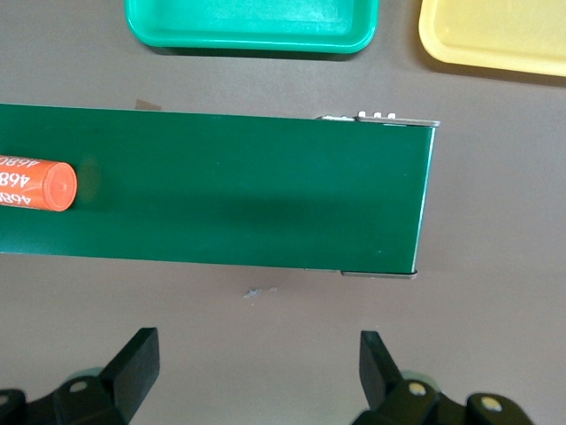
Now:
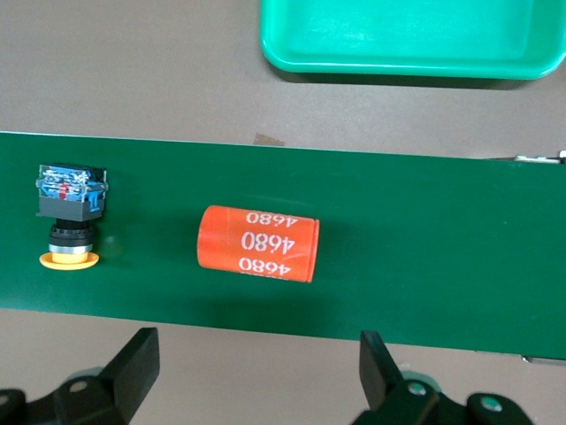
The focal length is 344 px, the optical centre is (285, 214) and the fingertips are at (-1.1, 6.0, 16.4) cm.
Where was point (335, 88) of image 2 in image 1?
[199, 60]
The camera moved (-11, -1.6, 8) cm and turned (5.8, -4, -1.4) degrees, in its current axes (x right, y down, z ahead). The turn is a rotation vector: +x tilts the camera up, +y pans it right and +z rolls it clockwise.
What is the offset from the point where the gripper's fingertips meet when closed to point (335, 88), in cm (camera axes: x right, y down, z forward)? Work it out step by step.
In image 1: (199, 60)
Lens distortion: small
With the camera's turn undone = (199, 60) rotated by (-5.8, 4, 1.4) degrees = (230, 100)
Disparity in x = 230 - 335 = -105 px
Pixels from centre = 230 - 285 = -55 px
Depth = (focal length * move right - pixels from centre * move ahead) / disparity = (344 * (-11) - (-55) * 8) / (-105) = (-3784 - (-440)) / (-105) = -3344 / (-105) = 31.8 cm
Right of the camera = (x - centre x) * depth / focal length = (335 - 285) * 31.8 / 344 = 4.6 cm
Down from the camera = (y - centre y) * depth / focal length = (88 - 214) * 31.8 / 344 = -11.6 cm
From the fingertips = (right, down, depth) - fingertips = (4.6, -11.6, 31.8) - (-1.1, 6.0, 16.4) = (5.7, -17.6, 15.4) cm
Would the fingertips close on that exact spot? no
